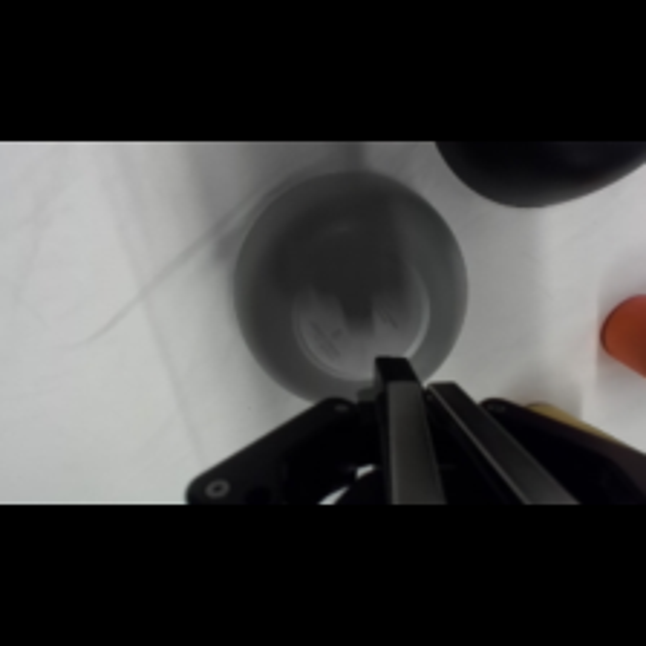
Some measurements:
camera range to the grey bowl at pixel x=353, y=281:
0.208 m.
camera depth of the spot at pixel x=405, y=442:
0.092 m.
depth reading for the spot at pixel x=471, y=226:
0.267 m.
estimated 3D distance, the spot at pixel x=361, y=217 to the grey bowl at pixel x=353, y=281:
0.040 m.
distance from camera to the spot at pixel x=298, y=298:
0.210 m.
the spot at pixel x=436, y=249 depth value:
0.223 m.
